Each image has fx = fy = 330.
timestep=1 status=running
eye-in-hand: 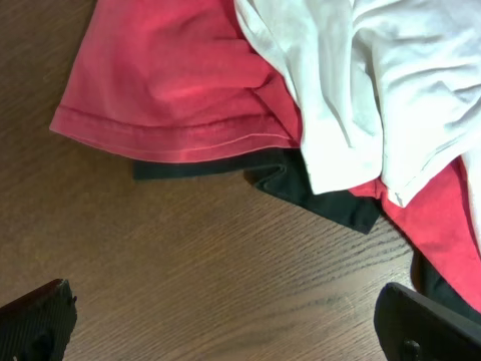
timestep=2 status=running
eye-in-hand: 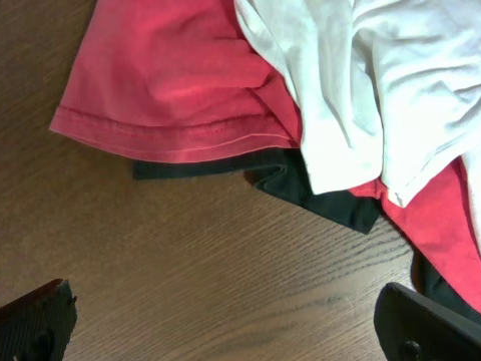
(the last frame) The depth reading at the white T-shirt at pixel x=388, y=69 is 17.6 centimetres.
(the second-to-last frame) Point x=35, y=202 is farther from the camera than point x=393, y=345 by 11.3 centimetres.
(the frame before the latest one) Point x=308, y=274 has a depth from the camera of 21.2 centimetres.
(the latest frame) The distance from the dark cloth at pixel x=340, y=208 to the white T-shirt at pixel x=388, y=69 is 8.3 centimetres.
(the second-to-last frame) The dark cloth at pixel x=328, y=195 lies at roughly 20.2 centimetres from the camera.
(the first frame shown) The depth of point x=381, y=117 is 18.0 centimetres.
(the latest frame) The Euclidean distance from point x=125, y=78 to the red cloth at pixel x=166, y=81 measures 2.7 centimetres.
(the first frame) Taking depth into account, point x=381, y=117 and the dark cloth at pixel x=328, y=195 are 5.4 centimetres apart.
